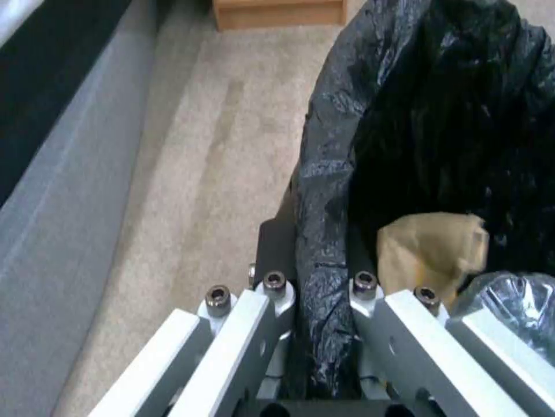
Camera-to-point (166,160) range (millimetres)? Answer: 645
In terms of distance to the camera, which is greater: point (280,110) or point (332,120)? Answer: point (280,110)
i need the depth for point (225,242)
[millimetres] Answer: 531
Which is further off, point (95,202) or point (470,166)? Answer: point (95,202)
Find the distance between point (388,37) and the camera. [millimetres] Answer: 128
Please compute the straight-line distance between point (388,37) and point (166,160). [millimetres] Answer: 603
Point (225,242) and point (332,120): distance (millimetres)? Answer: 437
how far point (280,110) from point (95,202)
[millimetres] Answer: 417
